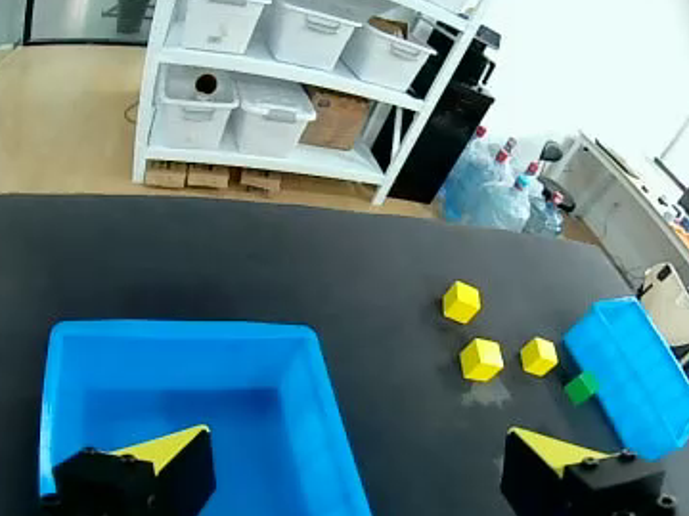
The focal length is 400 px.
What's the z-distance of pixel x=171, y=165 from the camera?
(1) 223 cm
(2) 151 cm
(2)
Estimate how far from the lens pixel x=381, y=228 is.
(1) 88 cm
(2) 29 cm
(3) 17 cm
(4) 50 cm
(4)
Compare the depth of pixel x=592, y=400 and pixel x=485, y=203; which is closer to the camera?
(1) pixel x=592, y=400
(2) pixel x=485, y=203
(1)
